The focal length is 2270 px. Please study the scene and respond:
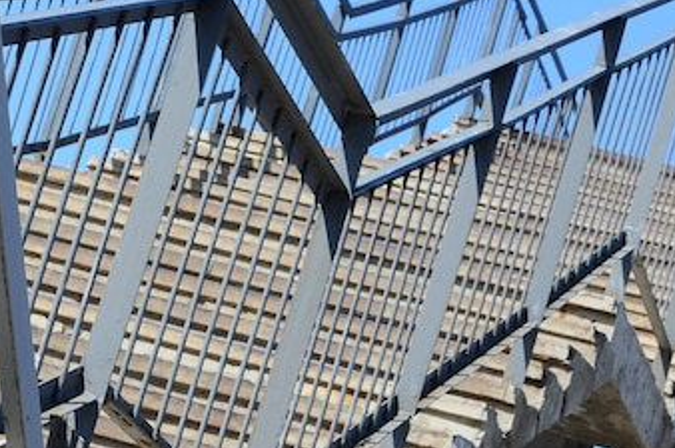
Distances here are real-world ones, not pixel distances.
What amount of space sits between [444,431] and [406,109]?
1.62 m

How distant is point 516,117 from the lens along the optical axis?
7.00m

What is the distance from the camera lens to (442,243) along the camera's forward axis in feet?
22.5

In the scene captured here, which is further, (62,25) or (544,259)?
(544,259)

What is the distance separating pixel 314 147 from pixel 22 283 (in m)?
1.68

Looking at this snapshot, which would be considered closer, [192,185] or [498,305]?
[498,305]

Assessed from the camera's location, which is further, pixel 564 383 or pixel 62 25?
pixel 564 383

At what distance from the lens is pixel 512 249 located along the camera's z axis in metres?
7.77

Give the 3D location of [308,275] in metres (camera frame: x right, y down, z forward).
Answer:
(-0.07, 0.13, 5.83)

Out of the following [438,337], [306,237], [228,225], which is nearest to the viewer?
[306,237]

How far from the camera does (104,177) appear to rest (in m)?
9.62

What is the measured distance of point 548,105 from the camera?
7342 millimetres

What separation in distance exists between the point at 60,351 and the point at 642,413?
3.47 meters

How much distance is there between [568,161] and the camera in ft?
25.4

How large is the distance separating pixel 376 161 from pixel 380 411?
4.99 meters

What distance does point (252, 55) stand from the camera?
5103 millimetres

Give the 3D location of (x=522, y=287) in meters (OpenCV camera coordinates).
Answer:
(0.64, 0.22, 7.92)

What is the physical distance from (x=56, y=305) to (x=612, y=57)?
3.80 metres

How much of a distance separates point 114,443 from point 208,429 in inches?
11.4

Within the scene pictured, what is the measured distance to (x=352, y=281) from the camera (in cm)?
845

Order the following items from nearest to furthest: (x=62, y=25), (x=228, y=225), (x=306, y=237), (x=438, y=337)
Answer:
(x=62, y=25) → (x=306, y=237) → (x=438, y=337) → (x=228, y=225)

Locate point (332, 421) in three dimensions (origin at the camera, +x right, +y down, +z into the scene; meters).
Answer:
(-0.01, 0.57, 6.58)

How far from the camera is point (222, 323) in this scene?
24.9 feet
